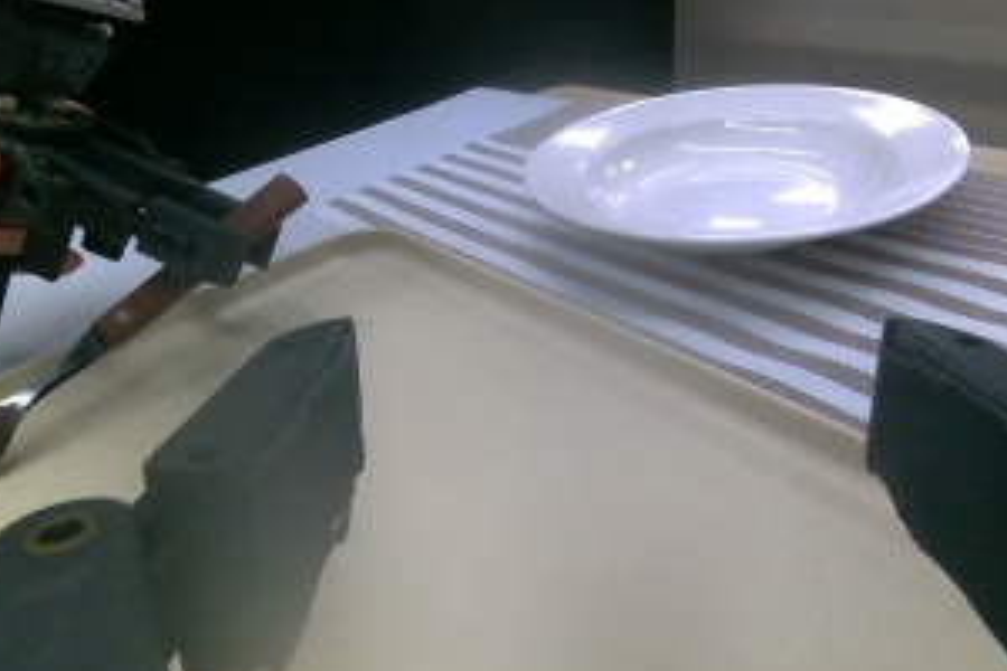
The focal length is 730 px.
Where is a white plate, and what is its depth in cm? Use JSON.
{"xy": [750, 169], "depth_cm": 40.6}
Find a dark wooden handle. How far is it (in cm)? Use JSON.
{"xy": [280, 196], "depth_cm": 30.9}
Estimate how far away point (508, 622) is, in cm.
18.6
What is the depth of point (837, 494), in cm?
20.7
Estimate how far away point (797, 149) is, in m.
0.403
